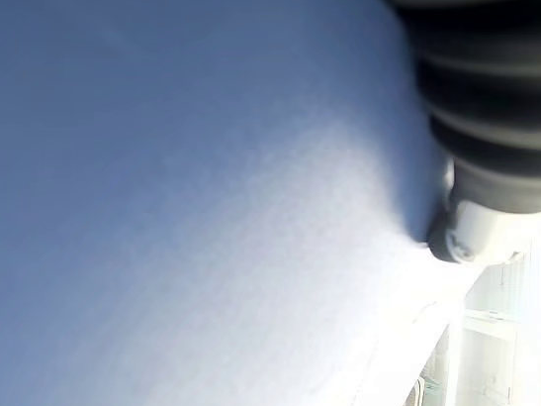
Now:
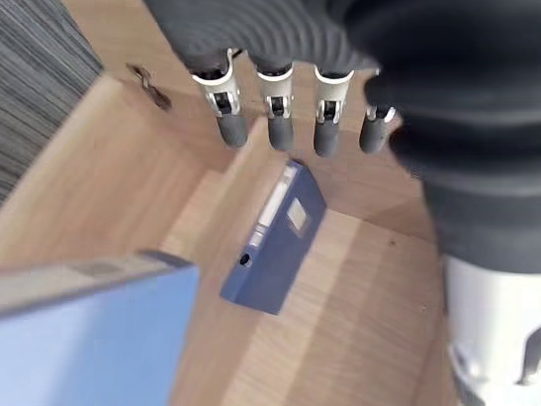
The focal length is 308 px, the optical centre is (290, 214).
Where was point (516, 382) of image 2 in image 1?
moved
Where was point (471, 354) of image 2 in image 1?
moved
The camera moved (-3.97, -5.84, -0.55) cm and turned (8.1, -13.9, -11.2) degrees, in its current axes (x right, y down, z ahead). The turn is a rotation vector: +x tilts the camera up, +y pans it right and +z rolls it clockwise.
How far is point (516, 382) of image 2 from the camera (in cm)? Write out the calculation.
In image 1: it moved, so can't triangulate
Estimated depth ≈ 8.5 cm
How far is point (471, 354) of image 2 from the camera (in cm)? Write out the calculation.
In image 1: it moved, so can't triangulate
Estimated depth ≈ 8.5 cm
